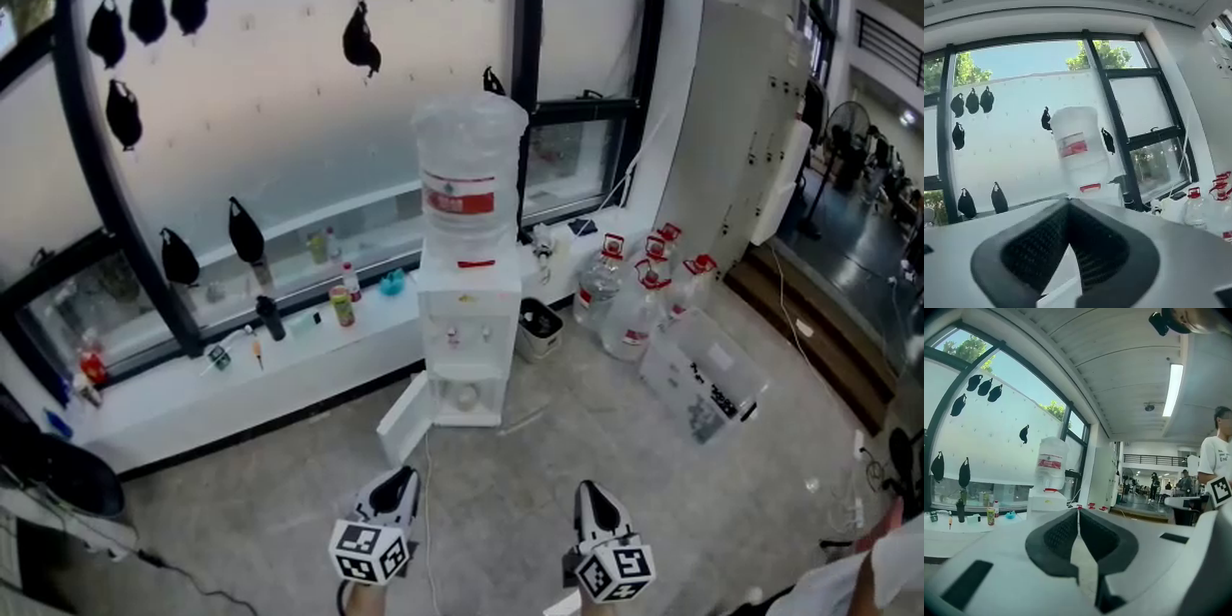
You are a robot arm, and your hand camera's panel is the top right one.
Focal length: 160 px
Input: Estimate how far from the lens the dispenser @ <1077, 151> is. Tell me briefly.
Output: 2.6 feet, roughly.
Input: Estimate how far from the lens pixel <1146, 144> is. Tell me briefly.
Output: 5.5 feet, roughly.
Input: Estimate how far from the lens pixel <1191, 108> is. Tell me briefly.
Output: 5.3 feet, roughly.
Input: Estimate how far from the lens pixel <945, 73> is. Tell me briefly.
Output: 4.0 feet, roughly.
